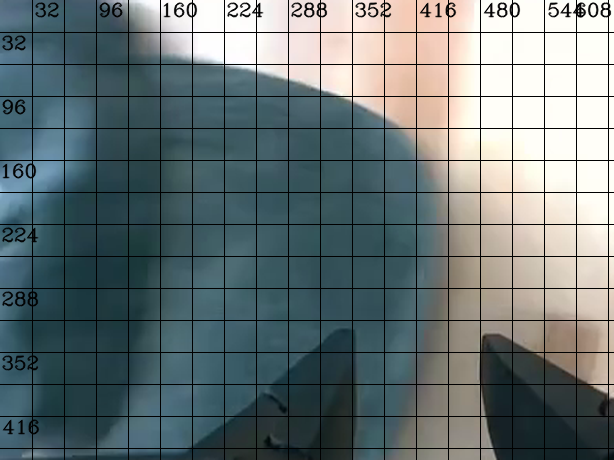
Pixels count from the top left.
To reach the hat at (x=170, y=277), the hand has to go left.
